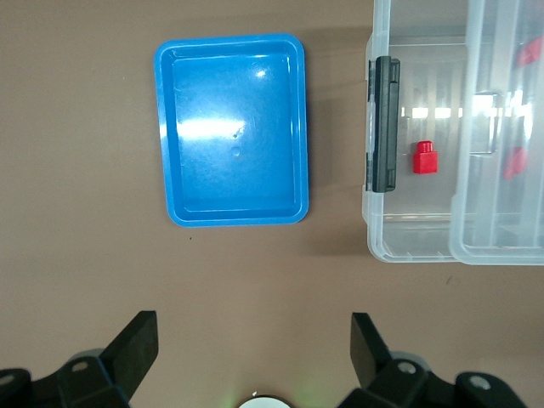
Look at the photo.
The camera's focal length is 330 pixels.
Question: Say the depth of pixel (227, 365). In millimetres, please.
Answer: 698 millimetres.

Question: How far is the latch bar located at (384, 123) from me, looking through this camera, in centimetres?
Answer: 43.5 centimetres.

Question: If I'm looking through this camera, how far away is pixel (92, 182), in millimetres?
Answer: 638 millimetres.

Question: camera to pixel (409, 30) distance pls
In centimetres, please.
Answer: 55.1 centimetres.

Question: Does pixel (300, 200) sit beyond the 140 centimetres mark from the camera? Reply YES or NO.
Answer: NO.

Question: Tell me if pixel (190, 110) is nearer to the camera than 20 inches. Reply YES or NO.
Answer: NO.

